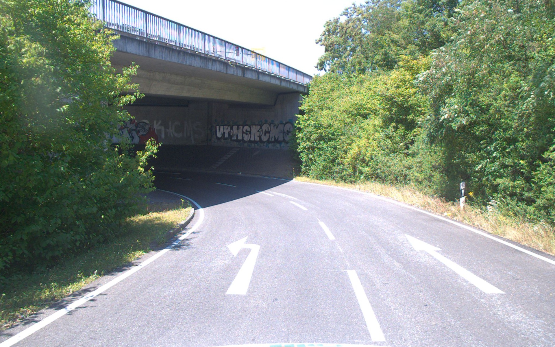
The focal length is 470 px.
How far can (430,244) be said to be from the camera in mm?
9365

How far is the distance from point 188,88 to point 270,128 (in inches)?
638

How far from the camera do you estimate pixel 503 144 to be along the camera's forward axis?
12240 millimetres

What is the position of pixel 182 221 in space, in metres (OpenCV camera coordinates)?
(-2.72, 1.33, 12.72)

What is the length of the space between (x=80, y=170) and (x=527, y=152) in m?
9.89

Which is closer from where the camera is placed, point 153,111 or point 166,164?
point 166,164

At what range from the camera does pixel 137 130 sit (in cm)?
4733

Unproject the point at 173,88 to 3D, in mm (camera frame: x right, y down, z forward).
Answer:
(-5382, -3880, 23105)

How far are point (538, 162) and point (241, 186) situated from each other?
18.5 m

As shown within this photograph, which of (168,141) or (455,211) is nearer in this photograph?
(455,211)

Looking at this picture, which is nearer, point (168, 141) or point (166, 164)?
point (166, 164)

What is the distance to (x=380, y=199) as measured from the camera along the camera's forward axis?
18860mm

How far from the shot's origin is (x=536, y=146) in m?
10.7

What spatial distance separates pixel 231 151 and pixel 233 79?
1529cm

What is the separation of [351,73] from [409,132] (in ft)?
52.8

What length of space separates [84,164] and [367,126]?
729 inches

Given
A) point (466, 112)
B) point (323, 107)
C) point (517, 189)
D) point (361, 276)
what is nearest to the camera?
point (361, 276)

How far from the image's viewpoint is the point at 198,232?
11.6 meters

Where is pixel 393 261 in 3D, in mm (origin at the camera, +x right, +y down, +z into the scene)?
(1878, 1451, 7844)

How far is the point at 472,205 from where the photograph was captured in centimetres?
1424

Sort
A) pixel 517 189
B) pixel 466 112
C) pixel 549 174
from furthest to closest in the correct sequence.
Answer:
pixel 466 112 → pixel 517 189 → pixel 549 174

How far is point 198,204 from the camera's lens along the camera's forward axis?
19688mm

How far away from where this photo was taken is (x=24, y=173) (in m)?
7.59
